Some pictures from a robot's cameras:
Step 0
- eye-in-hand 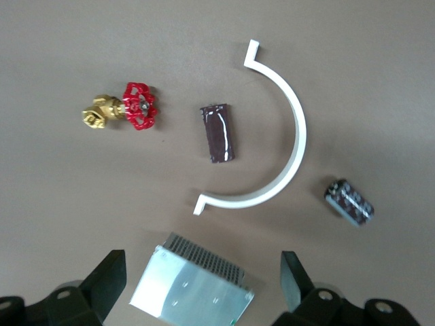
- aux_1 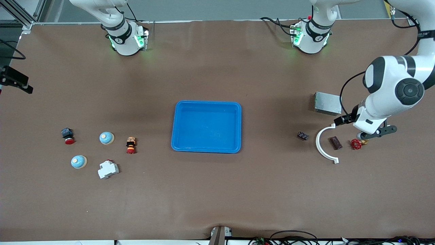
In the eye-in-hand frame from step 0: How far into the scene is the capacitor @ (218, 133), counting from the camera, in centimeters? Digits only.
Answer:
29.0
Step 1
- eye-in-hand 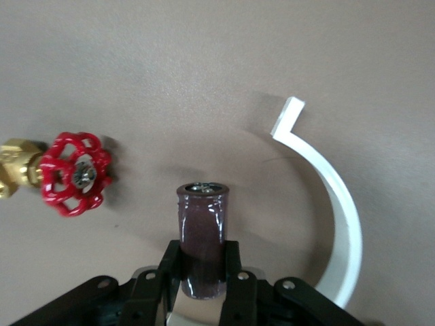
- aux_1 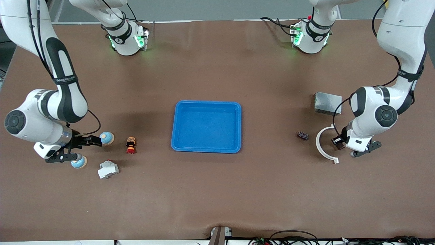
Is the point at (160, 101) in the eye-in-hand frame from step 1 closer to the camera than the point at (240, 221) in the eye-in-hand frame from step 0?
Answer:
yep
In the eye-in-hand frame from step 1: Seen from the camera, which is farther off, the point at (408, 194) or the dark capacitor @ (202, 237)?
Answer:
point at (408, 194)
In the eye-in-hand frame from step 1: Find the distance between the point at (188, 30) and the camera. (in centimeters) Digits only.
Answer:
16.5
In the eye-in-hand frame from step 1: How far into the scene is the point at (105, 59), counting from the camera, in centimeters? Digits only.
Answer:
17.1
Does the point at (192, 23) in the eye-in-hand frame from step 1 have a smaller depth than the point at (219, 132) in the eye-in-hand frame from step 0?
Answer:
yep
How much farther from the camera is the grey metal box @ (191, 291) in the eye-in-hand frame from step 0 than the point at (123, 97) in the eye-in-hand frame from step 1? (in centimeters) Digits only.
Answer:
14.5
